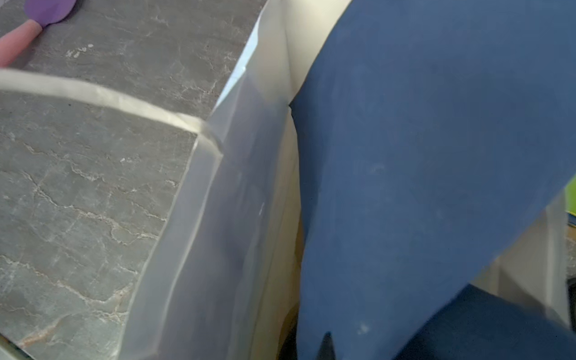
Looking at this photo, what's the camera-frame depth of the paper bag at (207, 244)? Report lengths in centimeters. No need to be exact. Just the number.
12

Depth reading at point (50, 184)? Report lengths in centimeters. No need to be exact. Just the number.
42

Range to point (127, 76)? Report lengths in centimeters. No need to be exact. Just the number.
47

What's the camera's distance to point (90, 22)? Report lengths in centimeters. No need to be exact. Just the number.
52

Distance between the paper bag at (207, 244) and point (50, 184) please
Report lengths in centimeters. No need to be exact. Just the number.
39

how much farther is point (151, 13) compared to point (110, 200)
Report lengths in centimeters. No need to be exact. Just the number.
11

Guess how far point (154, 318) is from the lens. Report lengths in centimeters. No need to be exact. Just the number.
10

